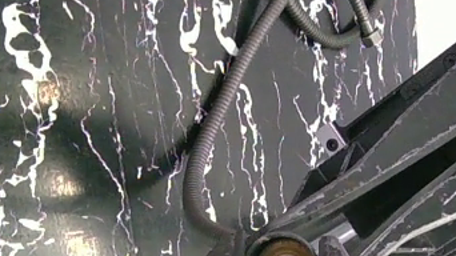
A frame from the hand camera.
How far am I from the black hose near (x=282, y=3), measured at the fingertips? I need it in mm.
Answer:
359 mm
